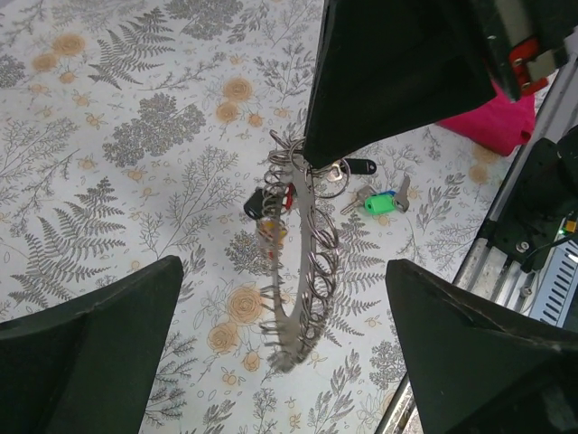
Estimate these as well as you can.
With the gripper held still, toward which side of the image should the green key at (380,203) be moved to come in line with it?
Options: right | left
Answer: left
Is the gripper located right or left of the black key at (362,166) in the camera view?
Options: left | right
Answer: left
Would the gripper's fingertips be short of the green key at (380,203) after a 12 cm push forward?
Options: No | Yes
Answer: Yes
